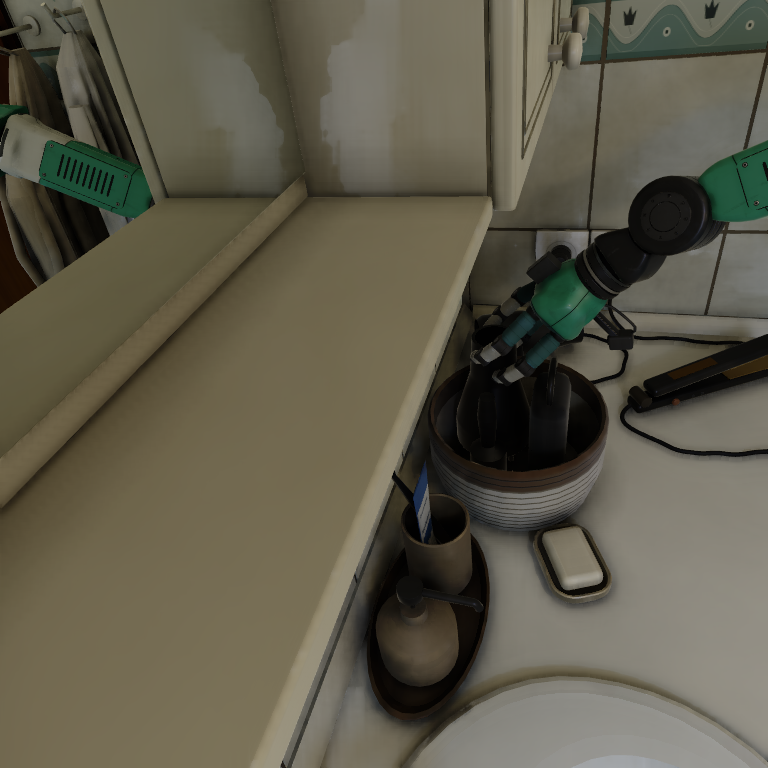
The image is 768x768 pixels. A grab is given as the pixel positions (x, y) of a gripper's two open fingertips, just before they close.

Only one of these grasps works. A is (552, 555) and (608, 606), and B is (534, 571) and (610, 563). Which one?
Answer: B

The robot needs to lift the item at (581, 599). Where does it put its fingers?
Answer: [[532, 570], [608, 555]]

